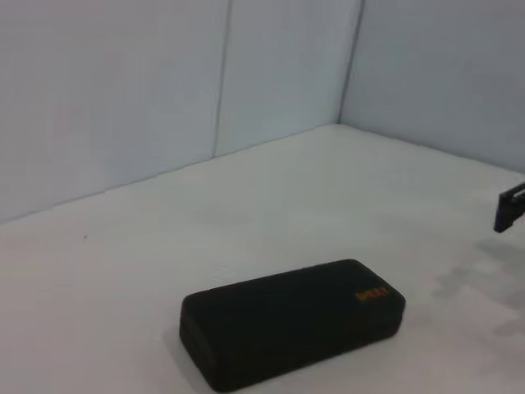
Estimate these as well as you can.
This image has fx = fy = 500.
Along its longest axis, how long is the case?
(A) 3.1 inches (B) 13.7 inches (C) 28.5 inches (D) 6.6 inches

D

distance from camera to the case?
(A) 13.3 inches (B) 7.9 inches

A

